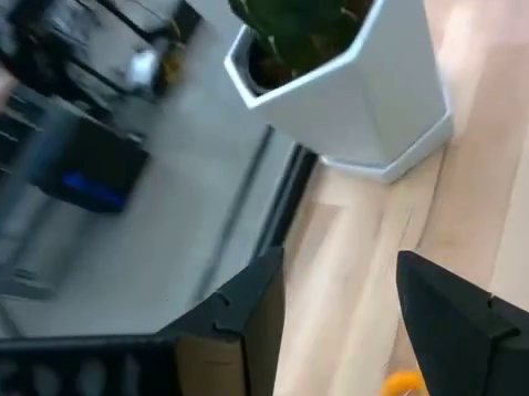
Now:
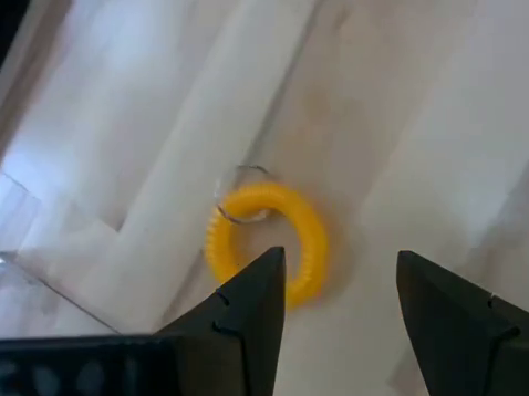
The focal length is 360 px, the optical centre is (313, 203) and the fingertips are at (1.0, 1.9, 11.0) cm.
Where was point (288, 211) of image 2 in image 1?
[417, 385]
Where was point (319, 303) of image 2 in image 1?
out of view
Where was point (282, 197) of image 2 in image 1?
[414, 378]
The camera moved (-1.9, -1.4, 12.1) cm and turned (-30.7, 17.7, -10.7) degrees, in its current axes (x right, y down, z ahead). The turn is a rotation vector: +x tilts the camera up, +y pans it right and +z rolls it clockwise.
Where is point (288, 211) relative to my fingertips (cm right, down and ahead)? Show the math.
In image 1: (417, 385)
Lens distortion: too large to triangulate
Estimated depth: about 13.8 cm
Right of the camera = (x - centre x) * depth / focal length = (288 - 313) * 13.8 / 360 = -1.0 cm
Down from the camera = (y - centre y) * depth / focal length = (211 - 203) * 13.8 / 360 = 0.3 cm
From the fingertips = (right, down, depth) - fingertips = (-1.0, 0.3, 13.8) - (1.0, 1.9, 11.0) = (-2.0, -1.6, 2.8) cm
Would closing now pinch that exact spot? no
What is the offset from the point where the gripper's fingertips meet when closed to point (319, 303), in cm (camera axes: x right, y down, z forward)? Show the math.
In image 1: out of view, so can't triangulate
Estimated depth: about 14.4 cm
Right of the camera = (x - centre x) * depth / focal length = (319 - 313) * 14.4 / 360 = 0.2 cm
Down from the camera = (y - centre y) * depth / focal length = (303 - 203) * 14.4 / 360 = 4.0 cm
From the fingertips = (right, down, depth) - fingertips = (0.2, 4.0, 14.4) - (1.0, 1.9, 11.0) = (-0.8, 2.1, 3.4) cm
Would closing now pinch that exact spot? no
